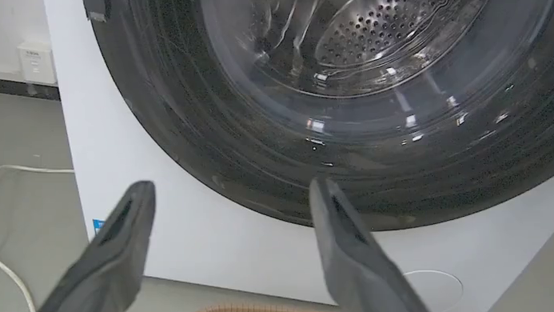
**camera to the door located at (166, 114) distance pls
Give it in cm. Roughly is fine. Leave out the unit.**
39

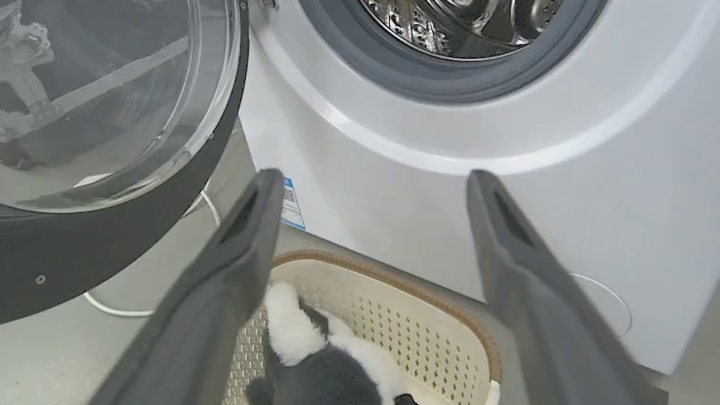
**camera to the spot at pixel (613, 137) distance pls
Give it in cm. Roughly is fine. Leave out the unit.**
38

